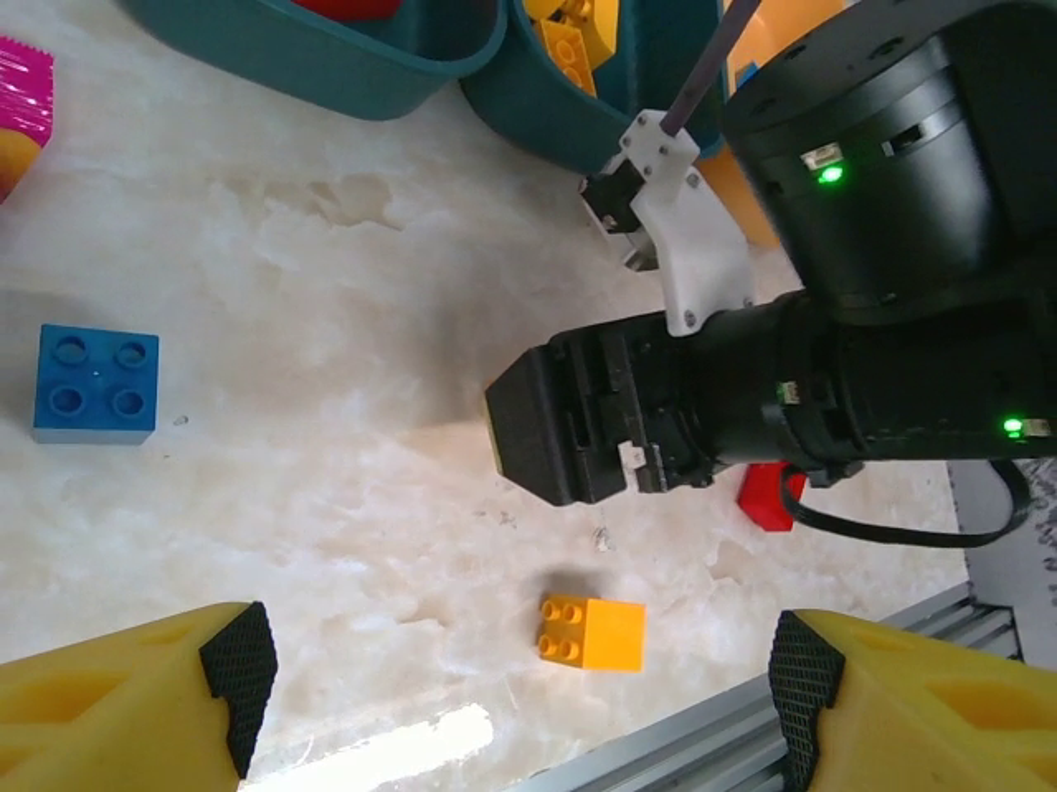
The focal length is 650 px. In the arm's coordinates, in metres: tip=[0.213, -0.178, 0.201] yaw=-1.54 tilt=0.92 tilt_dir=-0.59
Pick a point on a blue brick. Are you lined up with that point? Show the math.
Blue brick: pixel (96, 383)
Spot straight below the gripper: (212, 591)
Error right in the image ≈ -0.049 m
Error up in the image ≈ 0.064 m
Image right, in the arm's axes = (cos(yaw), sin(yaw)) = (cos(-1.54), sin(-1.54)) = (0.031, -1.000)
Image up, in the arm's axes = (-sin(yaw), cos(yaw)) = (1.000, 0.031)
Move = error right × image right + error up × image up = -0.049 × (0.031, -1.000) + 0.064 × (1.000, 0.031) = (0.062, 0.051) m
New position = tip + move = (0.213, -0.178) + (0.062, 0.051) = (0.275, -0.127) m
Length of the move = √(0.062² + 0.051²) = 0.080 m
Lined up (within 0.02 m)? 0.080 ≥ 0.02, so no
